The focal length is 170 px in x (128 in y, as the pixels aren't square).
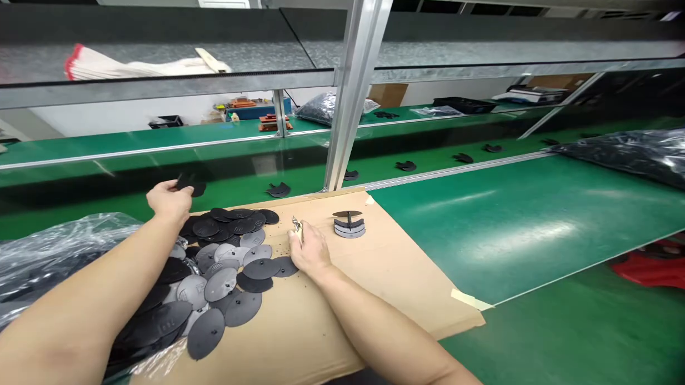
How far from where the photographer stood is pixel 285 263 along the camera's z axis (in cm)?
35.4

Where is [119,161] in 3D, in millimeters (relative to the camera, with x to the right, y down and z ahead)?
(-2453, -470, 1399)

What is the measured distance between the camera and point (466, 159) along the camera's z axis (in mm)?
884

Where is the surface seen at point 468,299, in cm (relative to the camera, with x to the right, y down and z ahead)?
(22.4, 26.3, 38.9)

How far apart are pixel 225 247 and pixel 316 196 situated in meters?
0.300

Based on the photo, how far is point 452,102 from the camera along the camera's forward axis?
1.614 metres

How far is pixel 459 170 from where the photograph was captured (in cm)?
80.3

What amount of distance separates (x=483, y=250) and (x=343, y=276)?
369 millimetres

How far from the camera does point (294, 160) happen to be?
5.125 feet

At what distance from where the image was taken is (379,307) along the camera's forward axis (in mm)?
289

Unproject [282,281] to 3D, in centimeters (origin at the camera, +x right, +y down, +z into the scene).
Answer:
(-11.8, 23.5, 32.8)

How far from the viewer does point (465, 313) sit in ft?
1.205

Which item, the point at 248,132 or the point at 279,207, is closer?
the point at 279,207

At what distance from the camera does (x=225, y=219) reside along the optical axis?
0.400m

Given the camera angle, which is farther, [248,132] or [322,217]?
[248,132]

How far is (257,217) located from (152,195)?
8.96 inches

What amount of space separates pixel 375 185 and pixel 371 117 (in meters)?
0.968

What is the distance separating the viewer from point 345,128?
1.207ft

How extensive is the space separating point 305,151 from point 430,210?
1.102 m

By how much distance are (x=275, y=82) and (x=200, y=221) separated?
424mm
